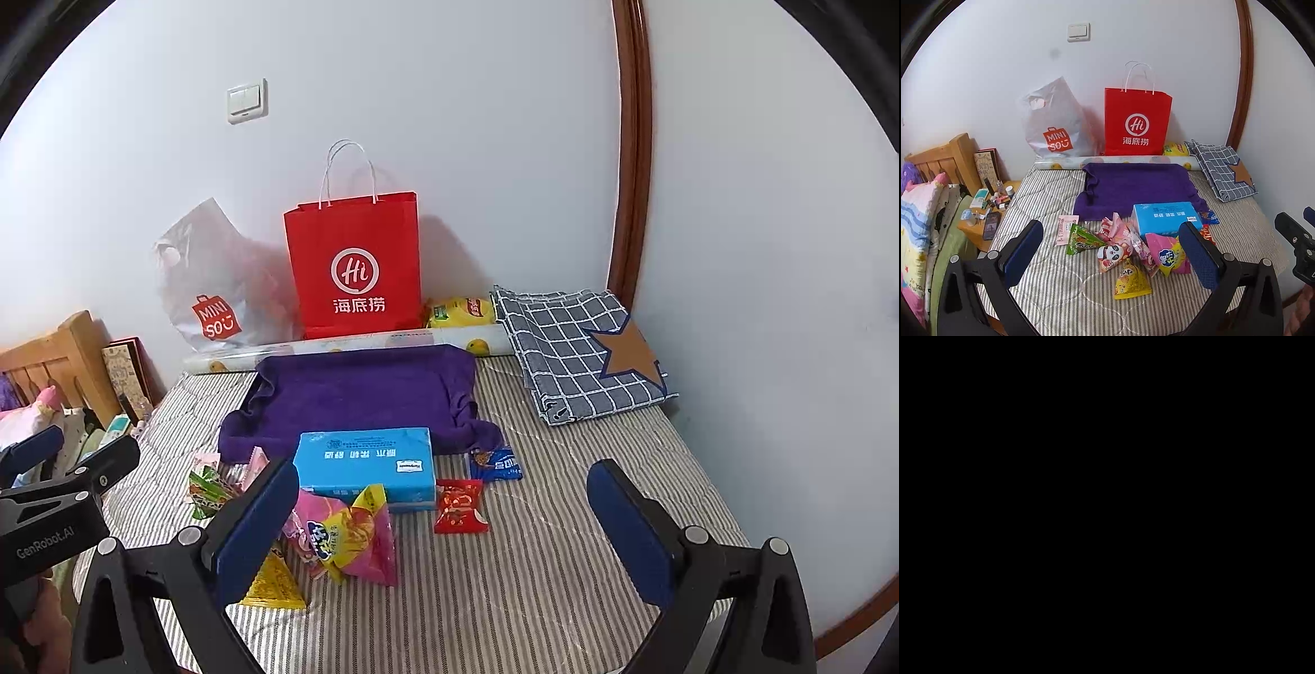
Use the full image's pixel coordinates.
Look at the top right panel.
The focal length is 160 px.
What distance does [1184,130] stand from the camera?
2.242 ft

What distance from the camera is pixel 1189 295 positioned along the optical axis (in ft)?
0.75

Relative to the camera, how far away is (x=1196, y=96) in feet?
1.92

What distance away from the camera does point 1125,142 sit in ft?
1.92

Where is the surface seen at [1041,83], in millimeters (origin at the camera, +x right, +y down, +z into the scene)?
(-287, -381, 531)

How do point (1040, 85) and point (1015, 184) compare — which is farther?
point (1015, 184)

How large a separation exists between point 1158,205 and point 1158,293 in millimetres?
200

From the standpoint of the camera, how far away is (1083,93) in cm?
57.6

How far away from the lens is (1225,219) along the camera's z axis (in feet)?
1.27

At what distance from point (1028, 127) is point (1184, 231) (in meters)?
0.56

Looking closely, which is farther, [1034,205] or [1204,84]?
[1204,84]

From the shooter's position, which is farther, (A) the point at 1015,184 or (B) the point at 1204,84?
(A) the point at 1015,184

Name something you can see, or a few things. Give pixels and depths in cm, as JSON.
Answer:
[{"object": "checked cloth", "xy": [1222, 172], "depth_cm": 53.6}, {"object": "yellow packet", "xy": [1131, 281], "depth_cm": 23.8}, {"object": "green packet", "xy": [1082, 239], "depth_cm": 28.7}, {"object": "panda packet", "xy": [1112, 256], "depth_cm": 27.6}, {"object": "red paper bag", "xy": [1136, 123], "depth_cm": 53.8}, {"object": "blue tissue box", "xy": [1167, 218], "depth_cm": 32.9}]

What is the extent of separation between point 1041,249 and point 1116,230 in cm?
18.0

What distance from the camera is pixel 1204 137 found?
0.70 m

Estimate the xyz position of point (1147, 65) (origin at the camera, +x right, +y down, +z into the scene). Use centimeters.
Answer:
(14.5, -44.1, 51.5)

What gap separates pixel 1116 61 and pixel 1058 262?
679 mm

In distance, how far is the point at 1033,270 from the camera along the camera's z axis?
268 mm
